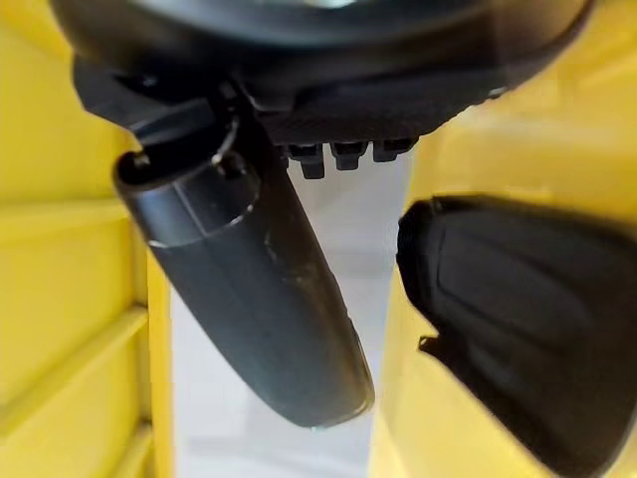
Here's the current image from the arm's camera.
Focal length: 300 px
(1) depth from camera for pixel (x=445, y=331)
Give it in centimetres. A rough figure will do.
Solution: 16 cm
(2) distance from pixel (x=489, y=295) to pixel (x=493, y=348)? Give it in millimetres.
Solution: 23 mm
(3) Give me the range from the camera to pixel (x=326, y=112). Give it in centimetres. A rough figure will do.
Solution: 6 cm
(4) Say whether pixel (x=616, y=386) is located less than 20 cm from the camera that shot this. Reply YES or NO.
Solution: YES
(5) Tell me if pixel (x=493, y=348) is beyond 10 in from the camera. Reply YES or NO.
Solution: NO
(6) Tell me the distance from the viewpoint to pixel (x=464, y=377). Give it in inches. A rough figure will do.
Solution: 5 in
